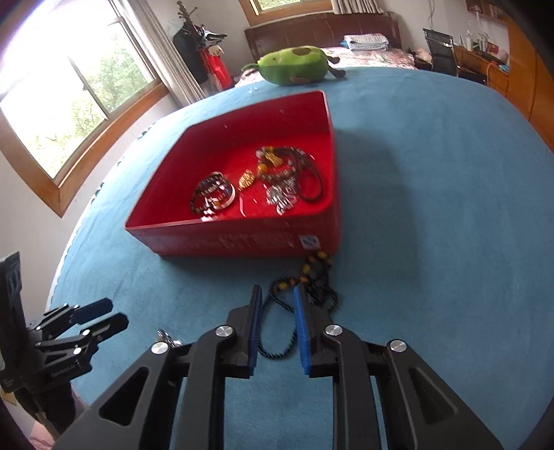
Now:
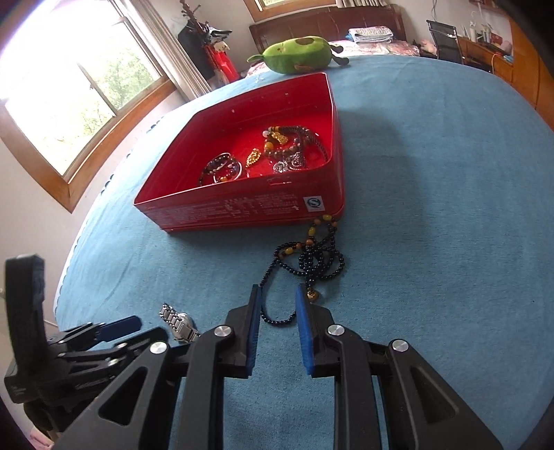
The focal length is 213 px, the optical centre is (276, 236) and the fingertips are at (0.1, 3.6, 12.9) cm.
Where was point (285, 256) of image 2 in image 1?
[280, 291]
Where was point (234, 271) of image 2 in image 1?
[229, 303]
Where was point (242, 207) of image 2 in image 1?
[236, 240]
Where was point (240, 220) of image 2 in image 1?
[234, 251]
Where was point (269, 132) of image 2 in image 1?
[262, 153]
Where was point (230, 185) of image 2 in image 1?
[224, 222]
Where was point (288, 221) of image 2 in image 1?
[283, 255]
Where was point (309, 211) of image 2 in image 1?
[304, 248]
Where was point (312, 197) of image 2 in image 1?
[307, 236]
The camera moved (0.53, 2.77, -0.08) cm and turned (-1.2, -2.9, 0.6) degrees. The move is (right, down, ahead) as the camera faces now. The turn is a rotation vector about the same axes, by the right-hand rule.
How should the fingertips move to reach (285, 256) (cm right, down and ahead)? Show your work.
In image 1: (280, 291)
Lens distortion: small
With the camera's turn undone = (280, 291) rotated by (1.2, 2.9, -0.6) degrees = (291, 286)
Parallax in y = 286 - 256 = 30 px
Pixels from centre = 286 - 236 = 50 px
Depth = (focal length * move down - pixels from centre * move ahead) / parallax = (213 * 2.77 - 50 * (-0.08)) / 30 = (590.01 - (-4)) / 30 = 594.01 / 30 = 19.8 cm
Right of the camera = (x - centre x) * depth / focal length = (285 - 276) * 19.8 / 213 = 0.8 cm
Down from the camera = (y - centre y) * depth / focal length = (256 - 236) * 19.8 / 213 = 1.9 cm
Offset = (right, down, depth) - fingertips = (0.8, 1.9, 19.8) - (0.1, 3.6, 12.9) = (0.7, -1.7, 6.9) cm
If I closed now, would that point be between the fingertips? no
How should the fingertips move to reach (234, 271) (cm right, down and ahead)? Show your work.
In image 1: (229, 303)
Lens distortion: too large to triangulate
Estimated depth ~ 20.3 cm
Right of the camera ~ -4.0 cm
Down from the camera ~ 3.5 cm
Offset = (right, down, depth) - fingertips = (-4.0, 3.5, 20.3) - (0.1, 3.6, 12.9) = (-4.1, -0.1, 7.4) cm
If I closed now, would that point be between the fingertips? no
